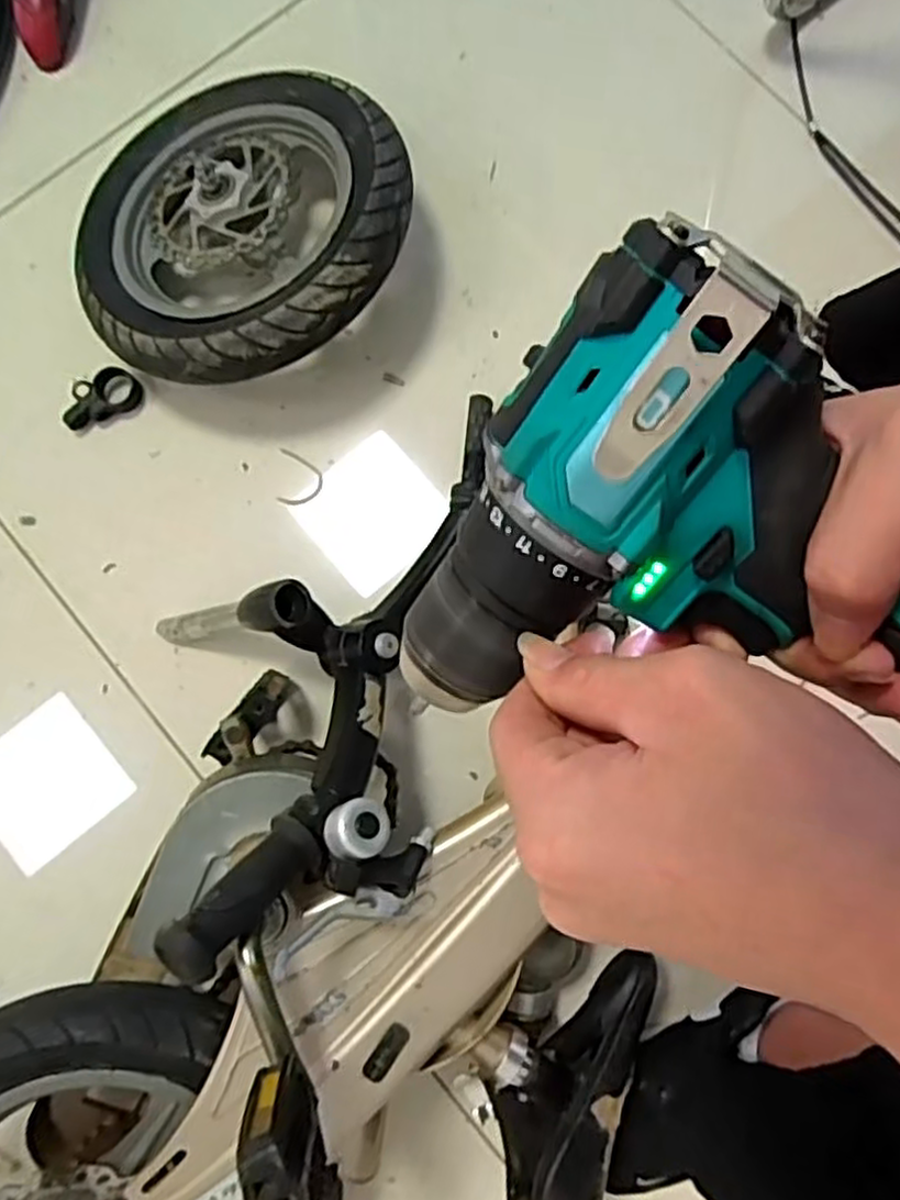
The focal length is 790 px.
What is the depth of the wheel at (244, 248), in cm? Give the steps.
Edges: (78, 226), (409, 226)
True span ~ 27.7 cm
Apparent span = 409 - 78 = 331 px
Distance = focal length * true span / apparent span = 790 * 27.7 / 331 = 66.1 cm
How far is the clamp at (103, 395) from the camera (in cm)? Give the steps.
Edges: (61, 417), (143, 386)
True span ~ 7.6 cm
Apparent span = sqrt((143 - 61)**2 + (417 - 386)**2) = 88 px
Distance = focal length * true span / apparent span = 790 * 7.6 / 88 = 68.2 cm
